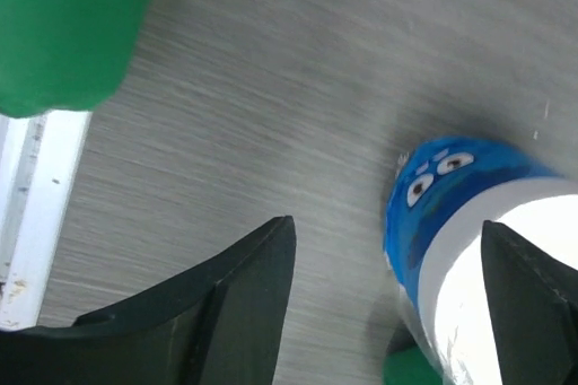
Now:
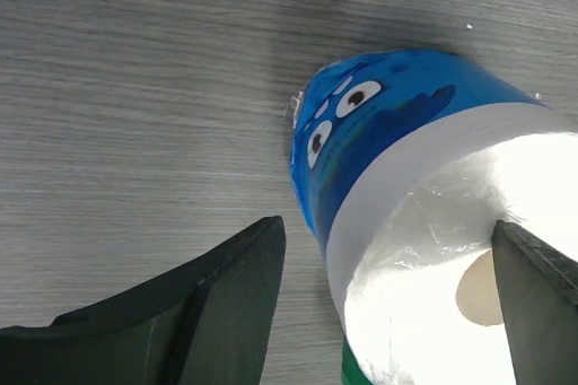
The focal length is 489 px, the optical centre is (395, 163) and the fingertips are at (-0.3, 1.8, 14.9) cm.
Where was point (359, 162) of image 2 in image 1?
[455, 203]
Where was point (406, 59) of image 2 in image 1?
[489, 146]
